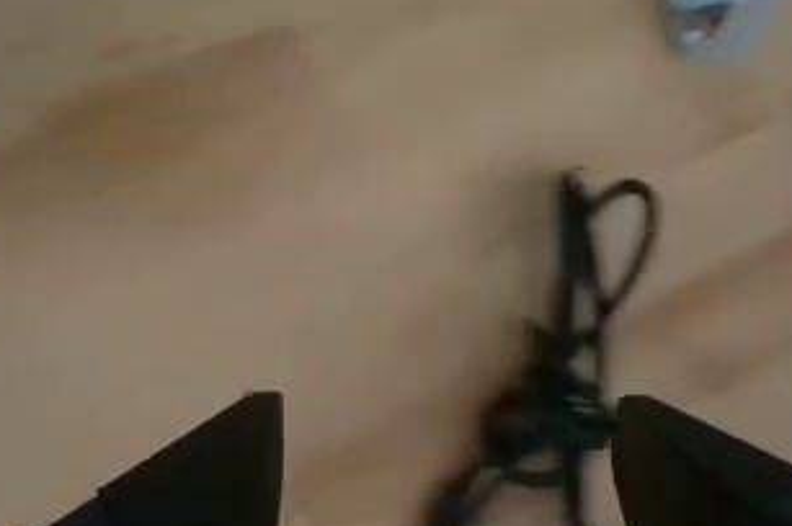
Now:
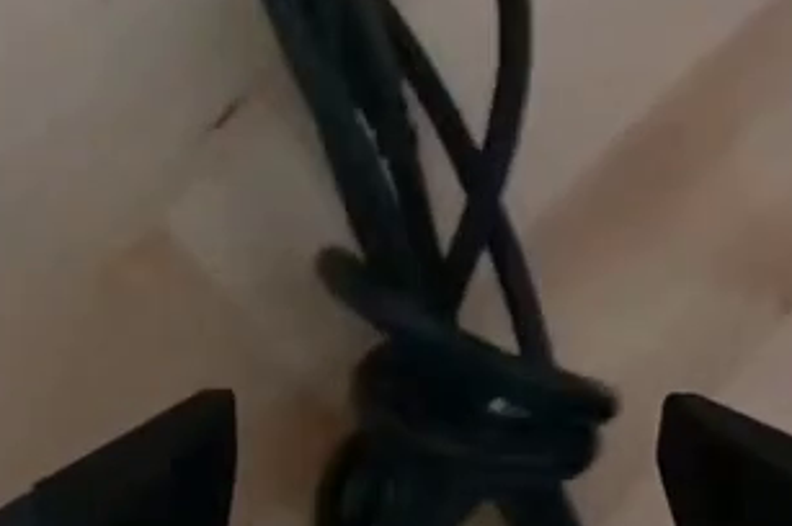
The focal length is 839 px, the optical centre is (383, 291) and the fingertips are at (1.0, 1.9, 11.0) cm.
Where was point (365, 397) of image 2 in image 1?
[526, 379]
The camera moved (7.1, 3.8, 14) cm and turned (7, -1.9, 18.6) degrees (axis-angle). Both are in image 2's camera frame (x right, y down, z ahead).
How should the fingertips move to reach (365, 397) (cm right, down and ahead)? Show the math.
In image 1: (526, 379)
Lens distortion: small
With the camera's turn undone = (526, 379) rotated by (-7, 1.9, -18.6) degrees = (595, 427)
Parallax in x = 595 − 365 = 230 px
Pixels from centre = 595 − 383 = 212 px
Depth = (focal length × move right − pixels from centre × move ahead) / parallax = (839 × 7.1 − 212 × 14) / 230 = (5956.9 − 2968) / 230 = 2988.9 / 230 = 13.0 cm
Right of the camera = (x − centre x) × depth / focal length = (365 − 383) × 13.0 / 839 = -0.3 cm
Down from the camera = (y − centre y) × depth / focal length = (397 − 291) × 13.0 / 839 = 1.6 cm
From the fingertips = (right, down, depth) − fingertips = (-0.3, 1.6, 13.0) − (1.0, 1.9, 11.0) = (-1.3, -0.3, 2.0) cm
Would the fingertips close on that exact spot? no
